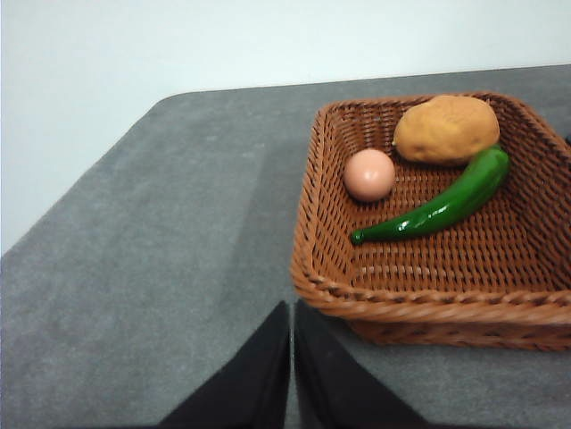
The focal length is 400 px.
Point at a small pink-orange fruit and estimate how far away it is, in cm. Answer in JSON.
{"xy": [369, 174], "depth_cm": 33.2}
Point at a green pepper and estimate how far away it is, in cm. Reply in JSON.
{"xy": [442, 201], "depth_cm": 30.5}
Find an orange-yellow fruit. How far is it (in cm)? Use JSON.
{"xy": [446, 129], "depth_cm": 35.5}
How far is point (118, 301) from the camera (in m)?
0.30
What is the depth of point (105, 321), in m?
0.28
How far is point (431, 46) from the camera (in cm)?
66.9
